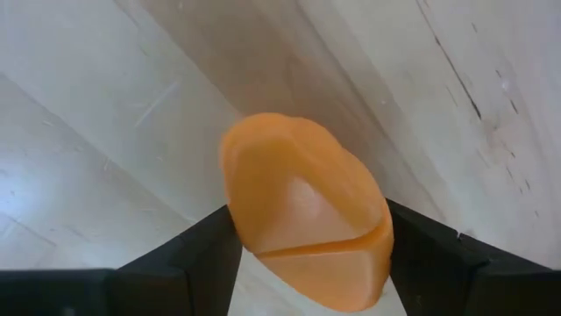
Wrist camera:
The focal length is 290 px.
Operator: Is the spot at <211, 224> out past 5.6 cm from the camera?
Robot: Yep.
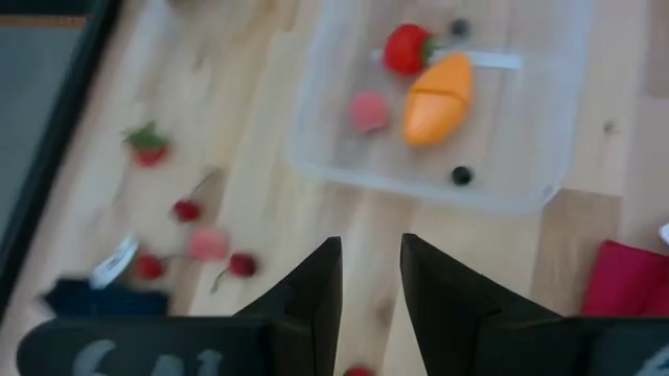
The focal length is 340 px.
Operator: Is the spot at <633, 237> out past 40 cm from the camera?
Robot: Nope.
